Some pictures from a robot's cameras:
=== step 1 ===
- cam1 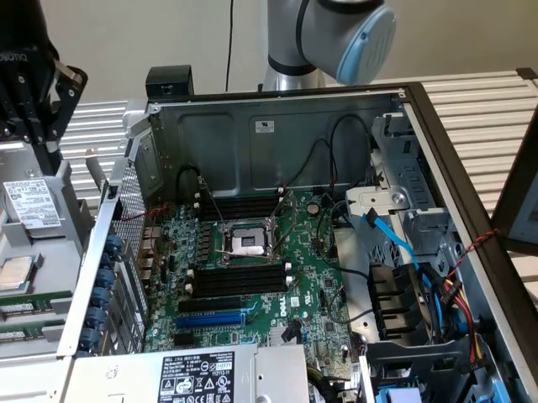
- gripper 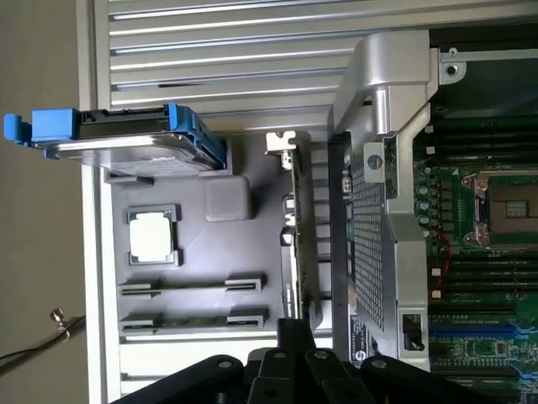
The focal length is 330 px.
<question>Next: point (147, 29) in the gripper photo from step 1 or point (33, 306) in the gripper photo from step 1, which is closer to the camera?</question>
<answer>point (147, 29) in the gripper photo from step 1</answer>
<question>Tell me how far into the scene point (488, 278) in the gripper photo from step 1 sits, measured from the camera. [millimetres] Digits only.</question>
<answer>320</answer>
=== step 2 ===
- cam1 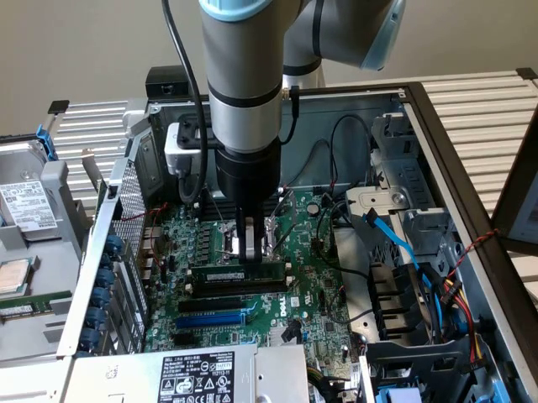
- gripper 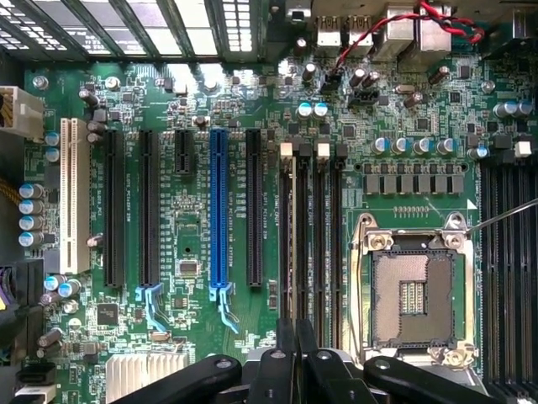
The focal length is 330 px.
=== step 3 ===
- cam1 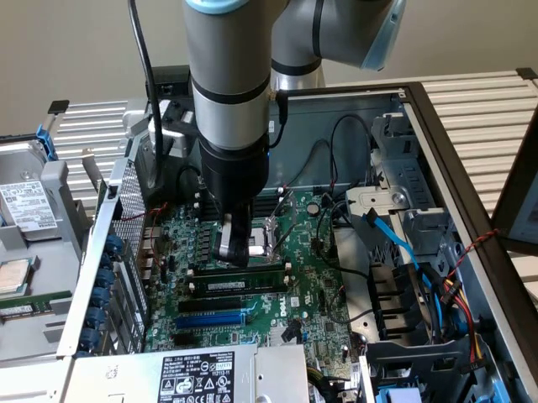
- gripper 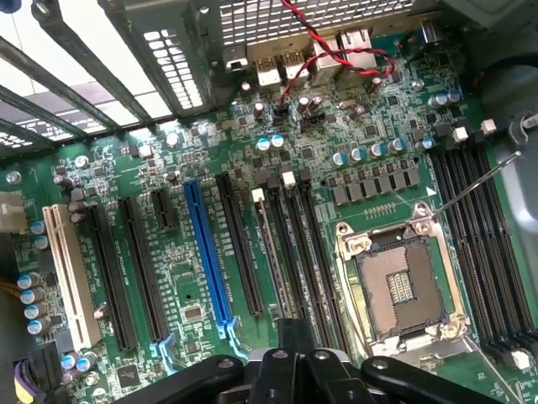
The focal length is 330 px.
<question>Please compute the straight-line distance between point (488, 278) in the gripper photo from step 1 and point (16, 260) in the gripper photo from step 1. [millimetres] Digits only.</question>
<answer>1527</answer>
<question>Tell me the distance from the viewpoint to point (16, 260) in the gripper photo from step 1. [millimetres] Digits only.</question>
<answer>1266</answer>
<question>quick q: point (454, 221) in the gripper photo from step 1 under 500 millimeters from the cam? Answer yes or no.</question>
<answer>yes</answer>
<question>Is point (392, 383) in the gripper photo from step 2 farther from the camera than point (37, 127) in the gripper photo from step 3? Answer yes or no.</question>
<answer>no</answer>
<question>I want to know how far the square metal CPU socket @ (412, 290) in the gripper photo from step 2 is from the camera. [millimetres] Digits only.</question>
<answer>199</answer>
